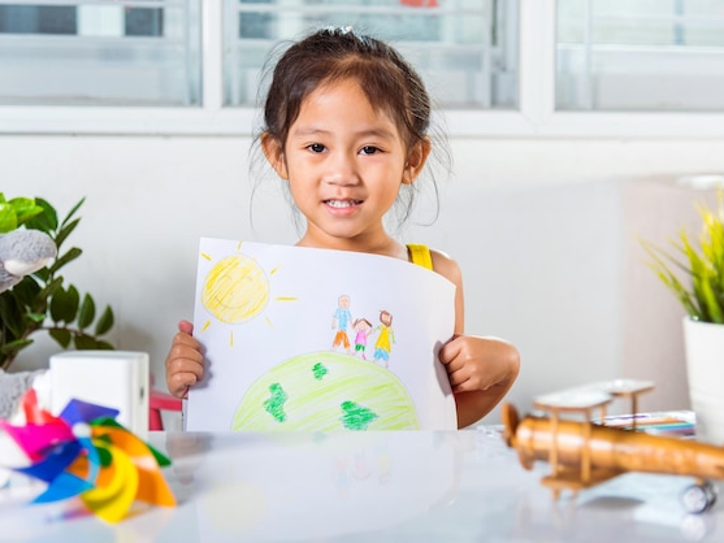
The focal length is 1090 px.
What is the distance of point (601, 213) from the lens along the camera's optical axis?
2.17 meters

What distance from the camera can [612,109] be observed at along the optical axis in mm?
2229

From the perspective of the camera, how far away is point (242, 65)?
2.10m

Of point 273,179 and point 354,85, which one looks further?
point 273,179

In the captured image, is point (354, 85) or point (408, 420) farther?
point (354, 85)

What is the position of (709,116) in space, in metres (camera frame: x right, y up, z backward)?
(0.69, 0.31, -2.18)

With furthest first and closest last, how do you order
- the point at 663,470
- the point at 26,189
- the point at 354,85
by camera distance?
the point at 26,189 > the point at 354,85 > the point at 663,470

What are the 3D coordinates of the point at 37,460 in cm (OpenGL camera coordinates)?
(-17, -10, -56)

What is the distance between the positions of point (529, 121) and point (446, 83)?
0.18 m

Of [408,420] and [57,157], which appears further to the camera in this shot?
[57,157]

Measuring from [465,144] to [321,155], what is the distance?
0.97 meters

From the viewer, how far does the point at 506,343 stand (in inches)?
45.1

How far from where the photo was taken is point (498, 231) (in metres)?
2.13

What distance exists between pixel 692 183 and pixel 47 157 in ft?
3.88

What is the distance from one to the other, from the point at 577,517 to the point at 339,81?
2.46ft

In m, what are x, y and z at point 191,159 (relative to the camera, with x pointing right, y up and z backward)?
(-0.31, 0.21, -2.02)

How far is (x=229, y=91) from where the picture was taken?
6.90ft

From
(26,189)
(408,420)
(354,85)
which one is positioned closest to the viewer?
(408,420)

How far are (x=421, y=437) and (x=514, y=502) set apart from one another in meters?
0.14

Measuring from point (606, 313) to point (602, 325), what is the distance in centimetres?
2

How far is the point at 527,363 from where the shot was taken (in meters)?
2.18

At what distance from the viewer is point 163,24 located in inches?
82.6

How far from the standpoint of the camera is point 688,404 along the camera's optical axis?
2.10m
